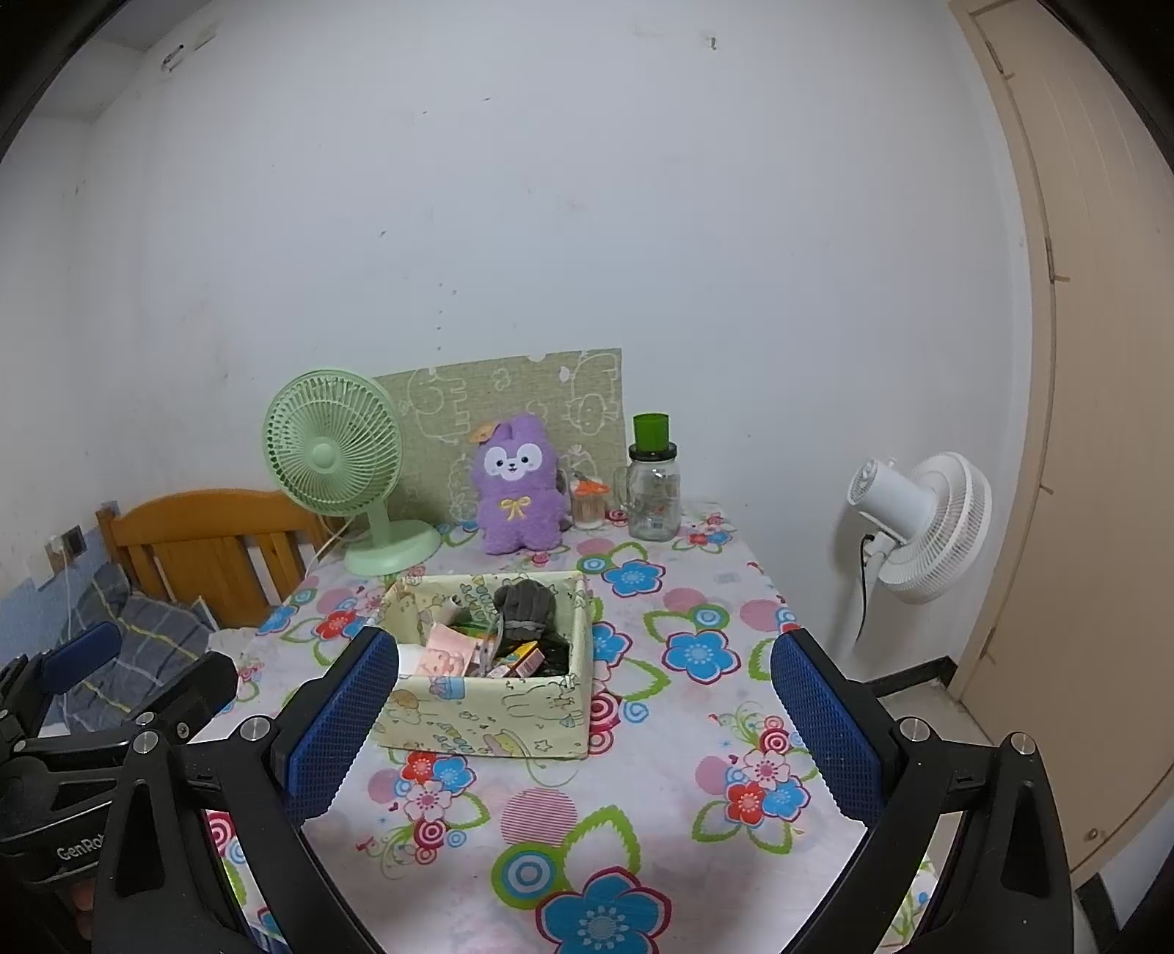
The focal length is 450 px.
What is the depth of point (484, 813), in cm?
28.3
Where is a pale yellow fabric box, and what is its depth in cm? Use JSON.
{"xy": [507, 716], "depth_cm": 30.7}
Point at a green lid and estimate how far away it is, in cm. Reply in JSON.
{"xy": [652, 432], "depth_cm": 62.7}
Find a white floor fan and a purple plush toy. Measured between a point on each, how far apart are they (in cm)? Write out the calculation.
White floor fan: pixel (916, 521), depth ≈ 62.3 cm
Purple plush toy: pixel (515, 486), depth ≈ 67.3 cm
Difference across the image ≈ 67.7 cm
Depth difference = 67.3 - 62.3 = 5.0 cm
Distance = √(difference across the image² + depth difference²) = √(67.7² + 5.0²) = 67.9 cm
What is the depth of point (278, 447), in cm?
52.8
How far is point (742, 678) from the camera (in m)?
0.397
